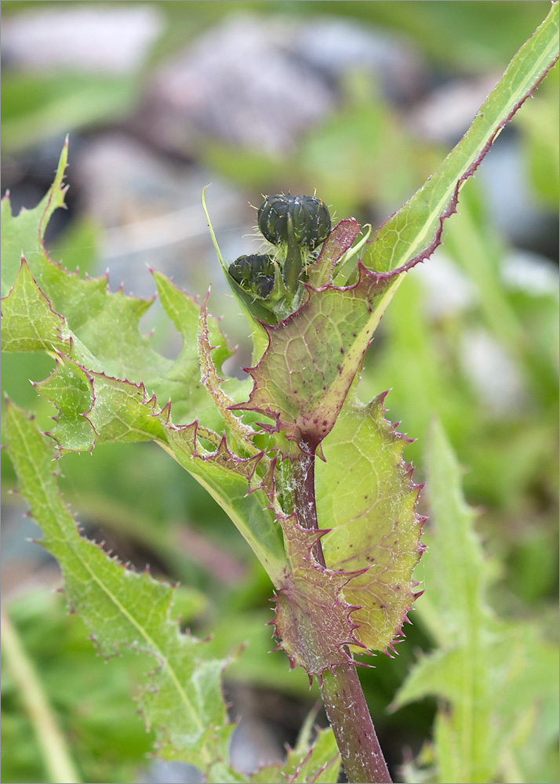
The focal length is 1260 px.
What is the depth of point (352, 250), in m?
0.157
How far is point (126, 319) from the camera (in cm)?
18.6
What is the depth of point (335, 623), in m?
0.153
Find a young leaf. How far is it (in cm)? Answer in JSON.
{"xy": [317, 359], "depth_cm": 15.2}
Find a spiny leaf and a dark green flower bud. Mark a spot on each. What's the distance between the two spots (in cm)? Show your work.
Spiny leaf: at (369, 519), depth ≈ 16.2 cm
Dark green flower bud: at (300, 219), depth ≈ 15.0 cm
Offset across the image ≈ 3.8 cm
Depth offset = 16.2 - 15.0 = 1.2 cm
Distance = sqrt(offset across the image^2 + depth offset^2) = sqrt(3.8^2 + 1.2^2) = 4.0 cm
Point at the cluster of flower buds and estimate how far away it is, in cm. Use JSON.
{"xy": [288, 250], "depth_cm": 15.2}
